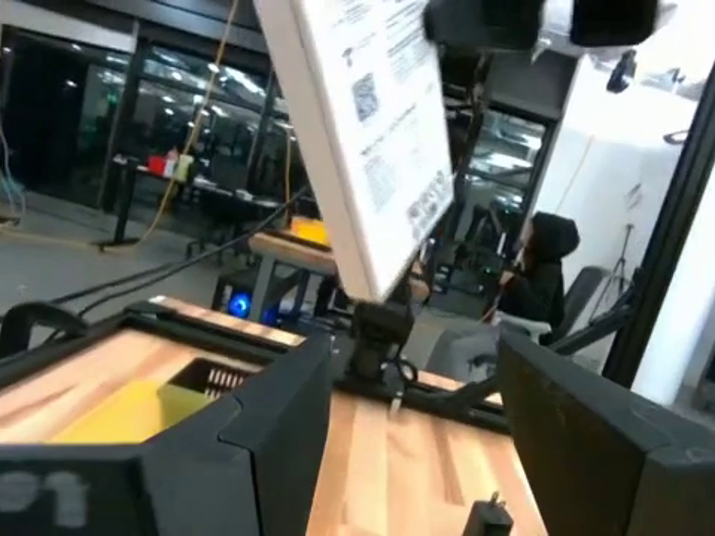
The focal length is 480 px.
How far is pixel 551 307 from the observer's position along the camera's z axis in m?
2.16

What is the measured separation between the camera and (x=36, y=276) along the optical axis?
335.2 cm

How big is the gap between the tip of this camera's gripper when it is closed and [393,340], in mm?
623

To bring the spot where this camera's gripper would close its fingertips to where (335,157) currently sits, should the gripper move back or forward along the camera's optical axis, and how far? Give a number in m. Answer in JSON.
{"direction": "forward", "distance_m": 0.044}

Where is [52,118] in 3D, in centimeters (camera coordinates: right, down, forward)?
(-297.7, -146.4, 479.8)

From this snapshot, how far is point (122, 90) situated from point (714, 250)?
5.76 m

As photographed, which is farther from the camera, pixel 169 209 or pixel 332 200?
pixel 169 209

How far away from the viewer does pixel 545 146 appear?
4.59 metres

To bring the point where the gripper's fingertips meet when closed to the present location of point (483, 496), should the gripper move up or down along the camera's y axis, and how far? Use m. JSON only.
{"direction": "down", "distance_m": 0.239}

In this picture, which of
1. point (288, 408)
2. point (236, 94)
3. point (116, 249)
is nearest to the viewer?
point (288, 408)

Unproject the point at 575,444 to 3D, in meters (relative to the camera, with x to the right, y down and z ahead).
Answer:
(0.033, 0.027, 0.072)

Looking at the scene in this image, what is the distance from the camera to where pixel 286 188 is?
188.45 inches

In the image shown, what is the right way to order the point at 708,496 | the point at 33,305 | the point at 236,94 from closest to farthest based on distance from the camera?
the point at 708,496 < the point at 33,305 < the point at 236,94

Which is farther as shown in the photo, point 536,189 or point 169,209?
point 169,209

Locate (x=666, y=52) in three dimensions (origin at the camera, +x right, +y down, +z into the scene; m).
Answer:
(2.772, -1.930, 4.206)

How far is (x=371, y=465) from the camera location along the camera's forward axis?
538 mm

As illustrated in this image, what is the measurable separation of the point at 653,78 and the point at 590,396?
5232 millimetres

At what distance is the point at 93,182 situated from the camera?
4909 mm

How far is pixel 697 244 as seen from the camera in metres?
4.20

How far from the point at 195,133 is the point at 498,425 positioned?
4.65 meters

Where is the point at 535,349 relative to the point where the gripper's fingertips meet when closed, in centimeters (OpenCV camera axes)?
(2.1, -0.4, -1.6)

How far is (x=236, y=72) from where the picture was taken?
187.54 inches

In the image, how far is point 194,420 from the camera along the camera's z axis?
0.221ft

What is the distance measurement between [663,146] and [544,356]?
5019 mm

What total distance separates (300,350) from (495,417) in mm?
709

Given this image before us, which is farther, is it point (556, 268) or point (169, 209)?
point (169, 209)
